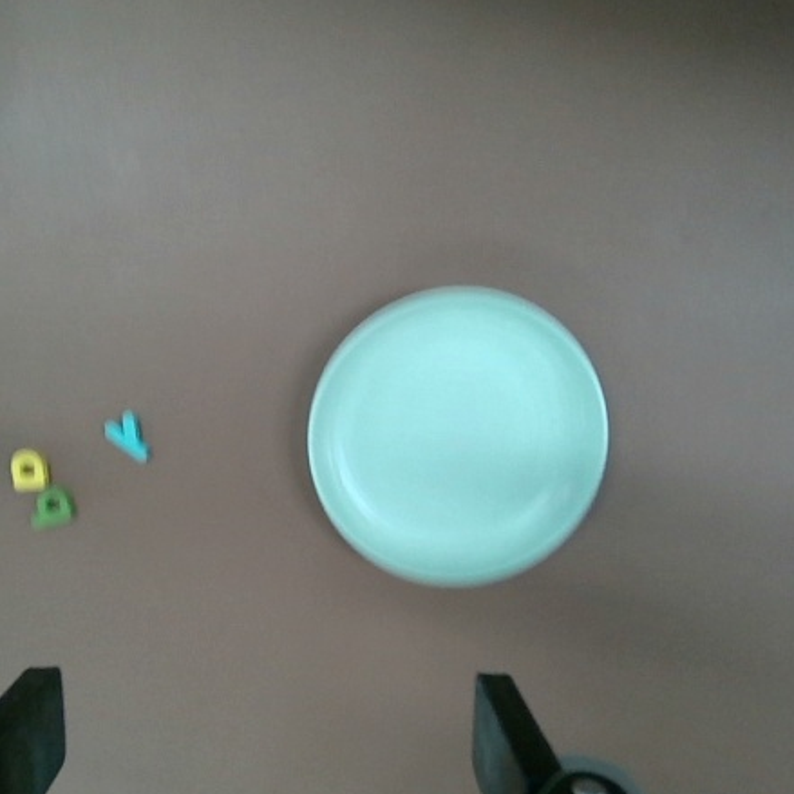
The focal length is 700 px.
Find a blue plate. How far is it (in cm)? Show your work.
Pixel: (458, 438)
Opposite edges: (457, 286), (457, 585)
Size in pixels = 585 - 286 = 299 px
Physical size: about 20.7 cm
Depth = focal length * physical size / size in pixels = 700 * 20.7 / 299 = 48.5 cm
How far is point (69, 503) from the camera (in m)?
0.51
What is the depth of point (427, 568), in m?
0.50
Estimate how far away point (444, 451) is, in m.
0.49
